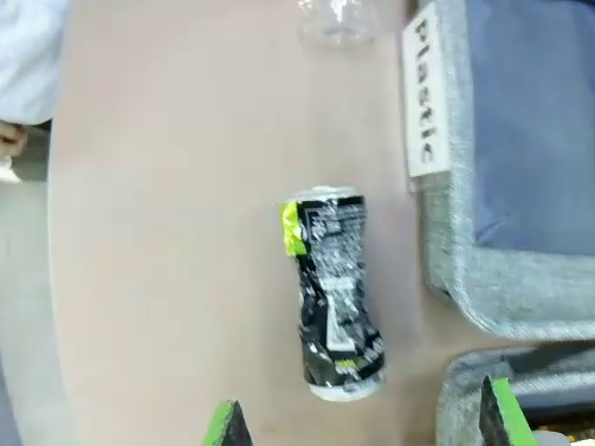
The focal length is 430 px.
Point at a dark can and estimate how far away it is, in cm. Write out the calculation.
Pixel: (334, 308)
Endpoints: (319, 187), (347, 400)
Size in pixels = √((347 − 319)² + (400 − 187)²) = 215 px
Physical size ≈ 13.3 cm
Depth = focal length × physical size / size in pixels = 430 × 13.3 / 215 = 26.6 cm
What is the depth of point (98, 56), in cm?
28.8
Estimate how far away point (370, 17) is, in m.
0.28
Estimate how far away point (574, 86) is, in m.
0.28
